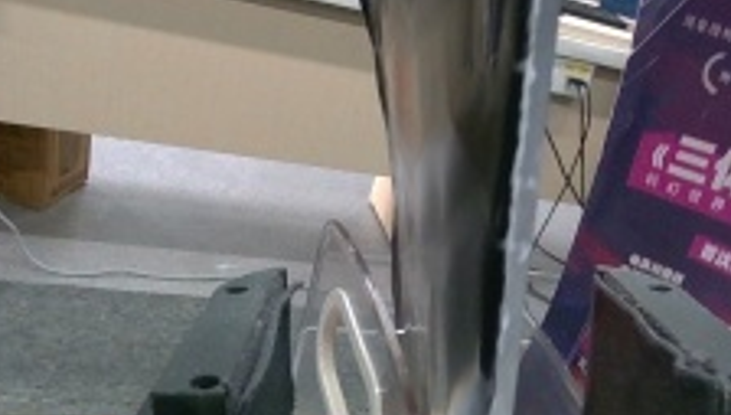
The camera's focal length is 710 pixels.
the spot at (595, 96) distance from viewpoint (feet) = 5.3
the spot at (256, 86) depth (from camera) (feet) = 4.8
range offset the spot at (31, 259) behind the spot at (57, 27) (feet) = 0.8
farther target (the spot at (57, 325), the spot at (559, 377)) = spot at (57, 325)
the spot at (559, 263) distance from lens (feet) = 7.0
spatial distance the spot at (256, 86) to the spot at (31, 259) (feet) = 2.1
